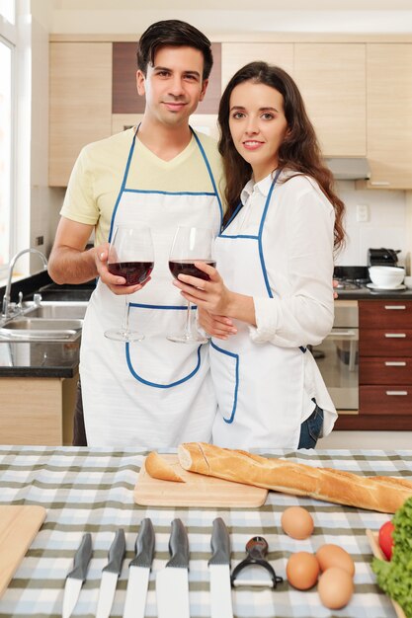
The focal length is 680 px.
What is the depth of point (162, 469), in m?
1.074
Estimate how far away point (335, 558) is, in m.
0.833
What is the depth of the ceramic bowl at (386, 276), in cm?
406.2
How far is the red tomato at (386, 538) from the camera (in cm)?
85.0
